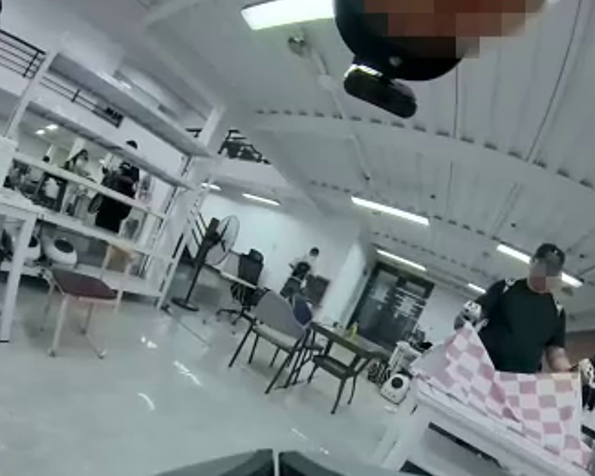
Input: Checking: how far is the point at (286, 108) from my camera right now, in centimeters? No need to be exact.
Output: 366 centimeters.
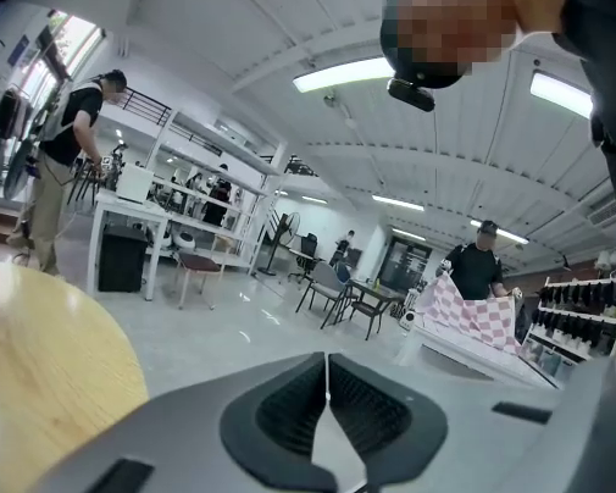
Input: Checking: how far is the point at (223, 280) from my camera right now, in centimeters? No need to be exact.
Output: 263 centimeters.
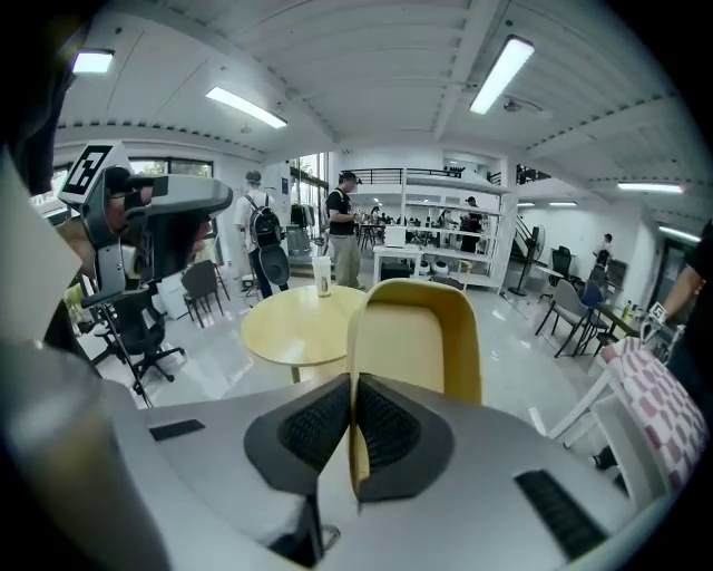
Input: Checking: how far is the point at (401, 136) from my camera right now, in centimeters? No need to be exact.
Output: 251 centimeters.
